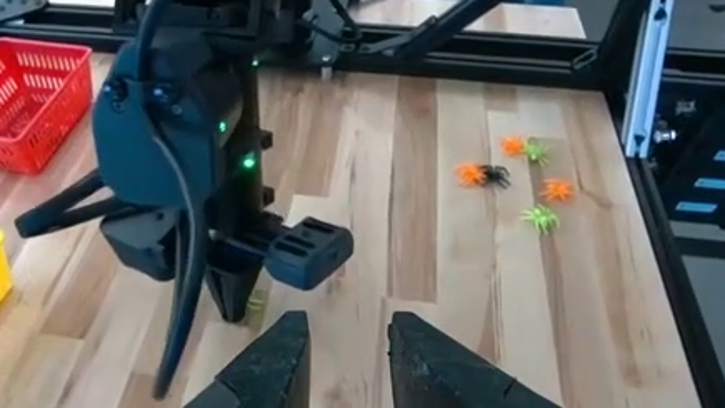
please estimate depth for the surface at (602, 288)
(a) 0.961 m
(b) 0.456 m
Answer: (b) 0.456 m
Range to the surface at (675, 267)?
(a) 0.478 m
(b) 0.864 m
(c) 1.563 m
(d) 0.264 m
Answer: (a) 0.478 m
Range to the surface at (417, 199)?
(a) 0.512 m
(b) 0.762 m
Answer: (a) 0.512 m
depth of the surface at (379, 24)
(a) 1.172 m
(b) 0.671 m
(c) 0.220 m
(d) 0.384 m
Answer: (b) 0.671 m
How far does the surface at (45, 62) lie from the point of view of this shot?
(a) 0.175 m
(b) 0.313 m
(c) 1.002 m
(d) 0.560 m
Answer: (d) 0.560 m
Camera-to-surface at (60, 100) range?
(a) 1.074 m
(b) 0.514 m
Answer: (b) 0.514 m
